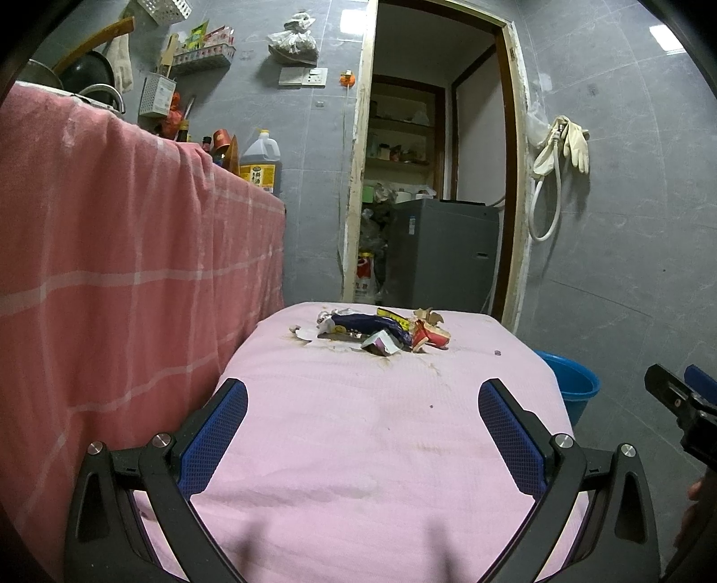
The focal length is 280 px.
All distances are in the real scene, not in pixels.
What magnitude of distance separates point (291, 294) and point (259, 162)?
1.512 ft

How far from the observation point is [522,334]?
1.089m

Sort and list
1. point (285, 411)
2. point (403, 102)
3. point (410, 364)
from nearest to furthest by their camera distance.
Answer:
point (285, 411) < point (410, 364) < point (403, 102)

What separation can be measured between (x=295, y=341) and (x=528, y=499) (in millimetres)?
344

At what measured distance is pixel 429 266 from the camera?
4.421ft

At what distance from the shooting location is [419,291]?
137.4 centimetres

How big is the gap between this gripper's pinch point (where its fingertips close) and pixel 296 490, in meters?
0.107

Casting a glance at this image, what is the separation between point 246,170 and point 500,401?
0.879m

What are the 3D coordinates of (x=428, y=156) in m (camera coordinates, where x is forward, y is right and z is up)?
(2.103, 0.595, 1.264)

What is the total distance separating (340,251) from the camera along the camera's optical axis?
0.927m

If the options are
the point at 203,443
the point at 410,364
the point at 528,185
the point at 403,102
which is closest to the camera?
the point at 203,443

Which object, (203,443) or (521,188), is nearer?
(203,443)

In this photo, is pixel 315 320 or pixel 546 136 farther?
pixel 546 136

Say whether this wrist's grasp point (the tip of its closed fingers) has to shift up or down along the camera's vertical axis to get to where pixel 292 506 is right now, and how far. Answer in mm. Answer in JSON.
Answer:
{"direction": "down", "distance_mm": 100}

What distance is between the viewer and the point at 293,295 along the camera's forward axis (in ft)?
3.067

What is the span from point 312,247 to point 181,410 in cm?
73.0

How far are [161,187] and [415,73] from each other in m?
2.550

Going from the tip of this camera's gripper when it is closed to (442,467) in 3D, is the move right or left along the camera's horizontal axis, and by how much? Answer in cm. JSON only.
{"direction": "right", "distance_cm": 6.4}

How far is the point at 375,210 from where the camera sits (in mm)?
1868

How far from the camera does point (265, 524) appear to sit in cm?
12.3

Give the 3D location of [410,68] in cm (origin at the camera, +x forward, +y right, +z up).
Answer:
(169.8, 43.5, 201.2)

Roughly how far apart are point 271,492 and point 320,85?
1.087 m

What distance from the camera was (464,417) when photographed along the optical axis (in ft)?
0.770

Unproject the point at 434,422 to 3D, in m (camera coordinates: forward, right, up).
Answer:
(0.230, 0.068, -0.111)

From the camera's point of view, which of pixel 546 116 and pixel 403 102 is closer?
pixel 546 116

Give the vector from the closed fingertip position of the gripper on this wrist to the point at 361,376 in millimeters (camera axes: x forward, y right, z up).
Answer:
(175, 2, -49)

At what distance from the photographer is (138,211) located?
6.05 inches
